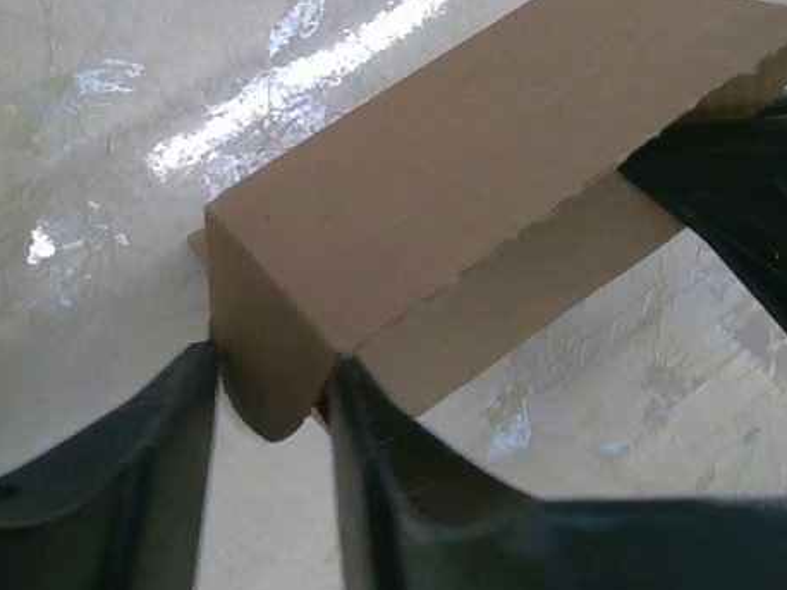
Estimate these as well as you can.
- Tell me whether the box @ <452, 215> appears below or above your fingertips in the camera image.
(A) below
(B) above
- B
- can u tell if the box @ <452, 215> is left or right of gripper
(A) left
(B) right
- B
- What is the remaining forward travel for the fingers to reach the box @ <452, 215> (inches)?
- 0.4 inches
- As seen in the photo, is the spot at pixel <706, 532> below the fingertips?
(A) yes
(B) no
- A
